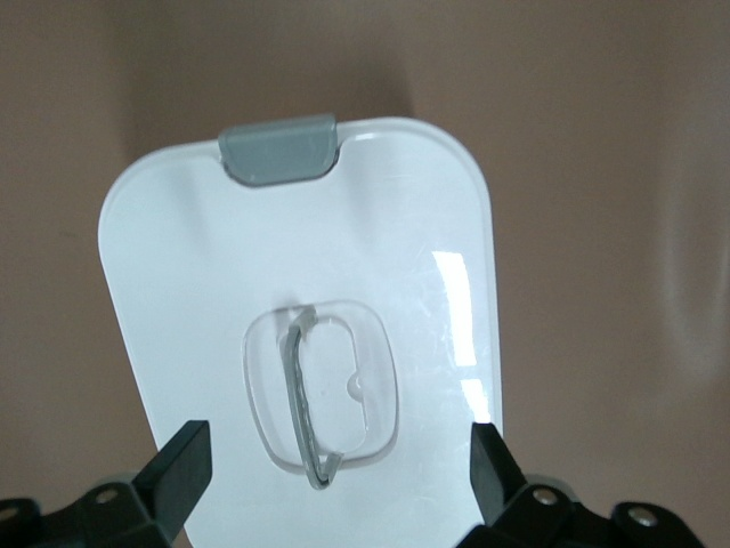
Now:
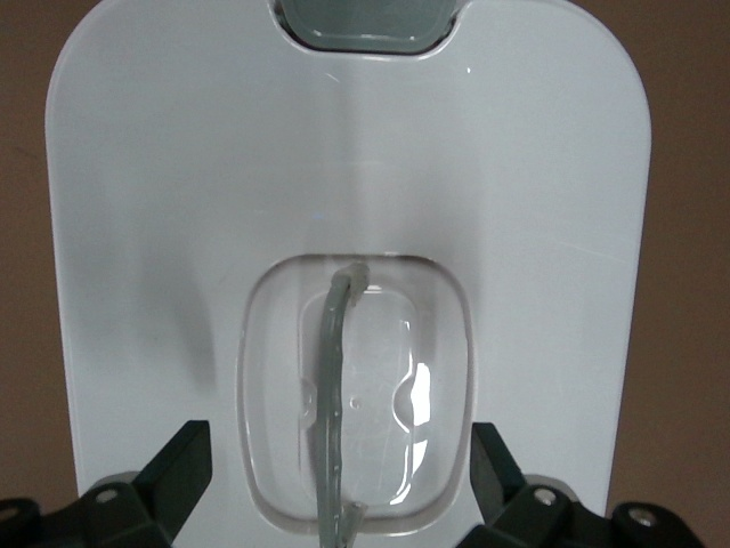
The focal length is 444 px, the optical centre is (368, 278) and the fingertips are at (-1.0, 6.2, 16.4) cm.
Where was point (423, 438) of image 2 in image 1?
[371, 408]
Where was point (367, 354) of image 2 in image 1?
[324, 363]
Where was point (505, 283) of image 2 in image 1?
[406, 307]
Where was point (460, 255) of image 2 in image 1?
[372, 295]
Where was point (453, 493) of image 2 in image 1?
[397, 439]
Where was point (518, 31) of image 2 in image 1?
[381, 150]
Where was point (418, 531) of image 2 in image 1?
[377, 464]
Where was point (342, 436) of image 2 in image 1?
[312, 415]
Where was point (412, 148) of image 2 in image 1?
[328, 235]
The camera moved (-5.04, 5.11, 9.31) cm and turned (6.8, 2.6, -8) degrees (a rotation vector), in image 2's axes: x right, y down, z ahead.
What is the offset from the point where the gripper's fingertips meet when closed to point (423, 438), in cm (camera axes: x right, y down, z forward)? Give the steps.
In image 1: (371, 408)
Lens distortion: small
With the camera's turn undone = (371, 408) rotated by (-6.8, -2.6, 8) degrees = (328, 465)
Shift in x = 328 - 423 = -95 px
Pixels from centre = 328 - 368 = -40 px
Depth = (focal length * move right - pixels from centre * move ahead) / shift = (444 * (-5.04) - (-40) * 9.31) / (-95) = (-2237.76 - (-372.4)) / (-95) = -1865.36 / (-95) = 19.6 cm
Right of the camera = (x - centre x) * depth / focal length = (423 - 368) * 19.6 / 444 = 2.4 cm
Down from the camera = (y - centre y) * depth / focal length = (438 - 278) * 19.6 / 444 = 7.1 cm
Offset = (right, down, depth) - fingertips = (2.4, 7.1, 19.6) - (-1.0, 6.2, 16.4) = (3.4, 0.9, 3.2) cm
Would the fingertips close on that exact spot? no
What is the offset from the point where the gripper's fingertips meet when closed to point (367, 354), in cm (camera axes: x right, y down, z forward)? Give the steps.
In image 1: (324, 363)
Lens distortion: small
With the camera's turn undone = (324, 363) rotated by (-6.8, -2.6, 8) degrees = (286, 411)
Shift in x = 286 - 367 = -81 px
Pixels from centre = 286 - 368 = -82 px
Depth = (focal length * move right - pixels from centre * move ahead) / shift = (444 * (-5.04) - (-82) * 9.31) / (-81) = (-2237.76 - (-763.42)) / (-81) = -1474.34 / (-81) = 18.2 cm
Right of the camera = (x - centre x) * depth / focal length = (367 - 368) * 18.2 / 444 = 0.0 cm
Down from the camera = (y - centre y) * depth / focal length = (354 - 278) * 18.2 / 444 = 3.1 cm
Offset = (right, down, depth) - fingertips = (0.0, 3.1, 18.2) - (-1.0, 6.2, 16.4) = (1.0, -3.1, 1.8) cm
Would the fingertips close on that exact spot? no
